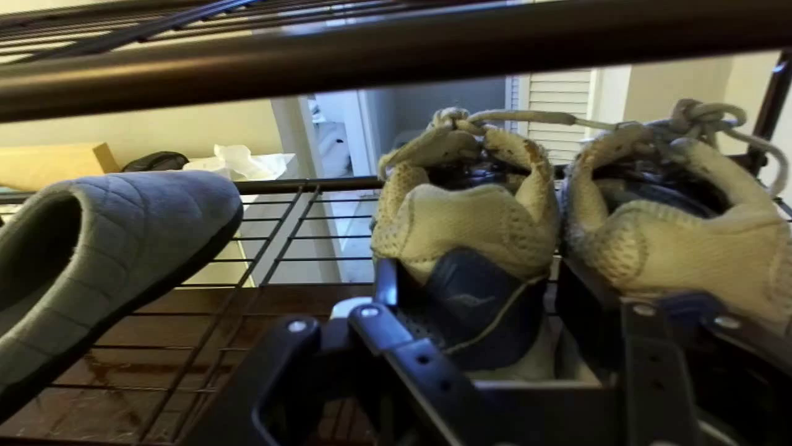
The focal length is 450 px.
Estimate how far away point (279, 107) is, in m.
1.225
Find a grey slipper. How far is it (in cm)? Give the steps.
Position in the image: (111, 236)
Edge pixels: (34, 195), (126, 314)
Apparent span = √((126 - 34)² + (314 - 195)²) = 150 px
Physical span ≈ 9.1 cm
Distance = focal length · physical span / apparent span = 450 · 9.1 / 150 = 27.3 cm
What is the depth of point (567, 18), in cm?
9.9
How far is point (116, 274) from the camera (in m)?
0.267
